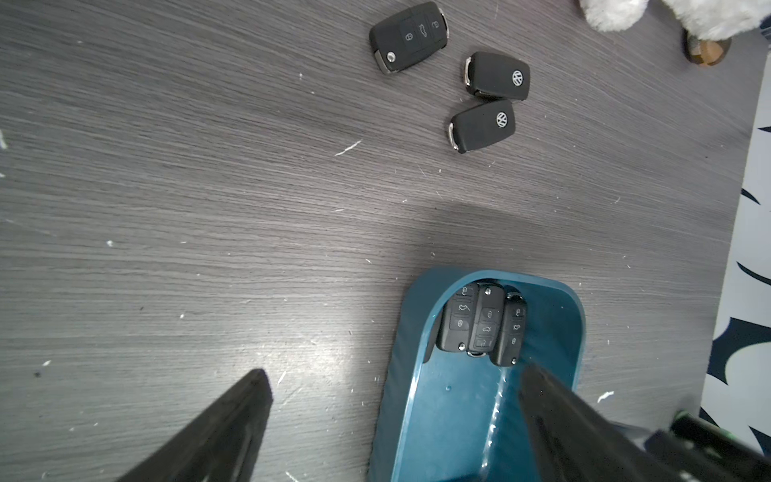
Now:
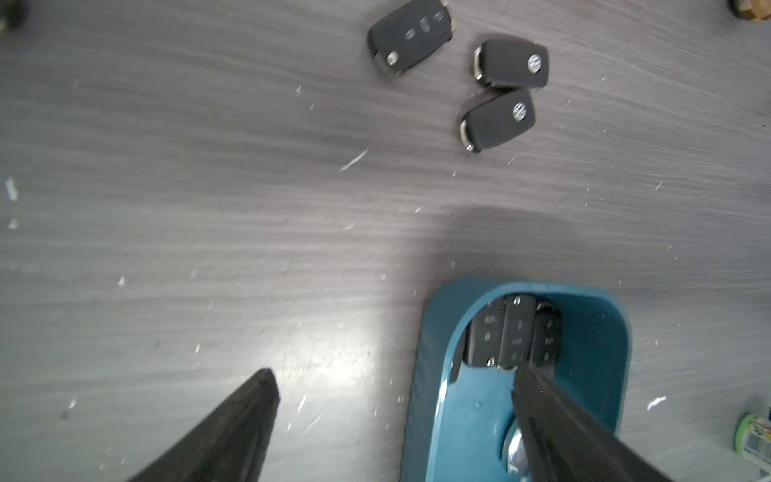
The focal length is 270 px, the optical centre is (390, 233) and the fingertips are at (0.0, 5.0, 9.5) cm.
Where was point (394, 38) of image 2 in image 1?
[394, 38]
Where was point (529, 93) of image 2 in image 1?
[511, 104]
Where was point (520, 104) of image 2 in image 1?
[502, 113]
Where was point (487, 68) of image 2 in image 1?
[475, 77]
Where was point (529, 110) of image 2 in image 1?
[510, 119]
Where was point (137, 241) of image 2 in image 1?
[129, 203]
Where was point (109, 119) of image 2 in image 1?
[111, 80]
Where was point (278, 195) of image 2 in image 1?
[273, 173]
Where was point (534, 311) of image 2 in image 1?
[503, 301]
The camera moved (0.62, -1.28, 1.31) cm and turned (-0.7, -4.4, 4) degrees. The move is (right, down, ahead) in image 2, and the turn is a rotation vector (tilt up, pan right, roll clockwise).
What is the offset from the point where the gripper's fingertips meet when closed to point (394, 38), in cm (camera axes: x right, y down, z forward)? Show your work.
Match in image 1: (394, 38)
Lens distortion: small
Corrected for the turn = (394, 38) rotated by (0.7, 4.4, -4) degrees = (401, 32)
Shift in x = 401 - 394 = 7 px, too small to triangulate
Estimated depth ≈ 18.4 cm
Right of the camera ≈ 0.2 cm
Down from the camera ≈ -12.5 cm
Offset = (right, down, depth) - fingertips = (0.2, -12.5, 18.4) - (0.0, 5.0, 9.5) = (0.2, -17.5, 8.9) cm
Between the fingers? no
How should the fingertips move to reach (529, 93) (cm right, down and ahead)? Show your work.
Match in image 1: (511, 104)
Lens distortion: small
Corrected for the turn = (511, 104) rotated by (0.7, 4.4, -4) degrees = (528, 86)
Shift in y = 86 - 93 = -7 px, too small to triangulate
Estimated depth ≈ 22.0 cm
Right of the camera ≈ 11.3 cm
Down from the camera ≈ -10.7 cm
Offset = (right, down, depth) - fingertips = (11.3, -10.7, 22.0) - (0.0, 5.0, 9.5) = (11.3, -15.7, 12.5) cm
Between the fingers? no
